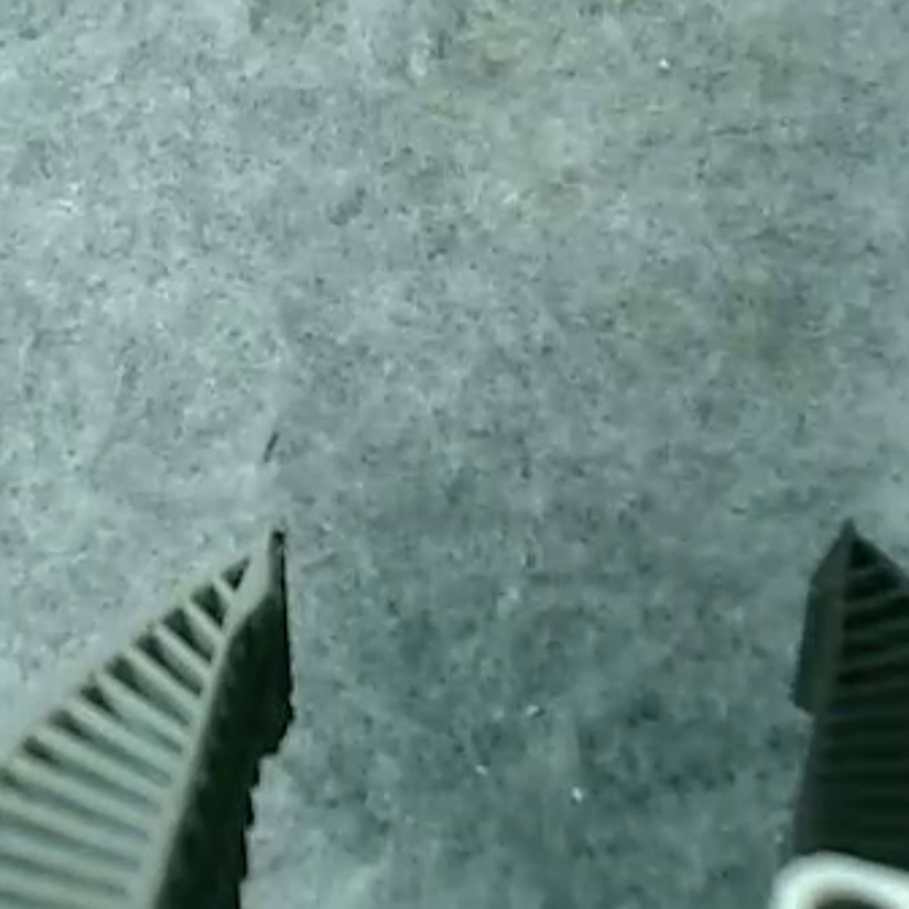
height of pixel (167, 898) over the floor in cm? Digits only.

7.1

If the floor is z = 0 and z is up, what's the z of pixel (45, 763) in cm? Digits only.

6.2

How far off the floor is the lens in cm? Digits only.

15.6

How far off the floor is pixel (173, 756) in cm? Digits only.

6.2

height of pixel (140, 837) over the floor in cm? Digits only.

6.8

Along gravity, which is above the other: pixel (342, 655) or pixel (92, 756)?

pixel (92, 756)

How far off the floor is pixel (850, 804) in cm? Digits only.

6.9

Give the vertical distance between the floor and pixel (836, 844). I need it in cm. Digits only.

7.1

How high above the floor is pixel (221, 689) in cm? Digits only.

5.5

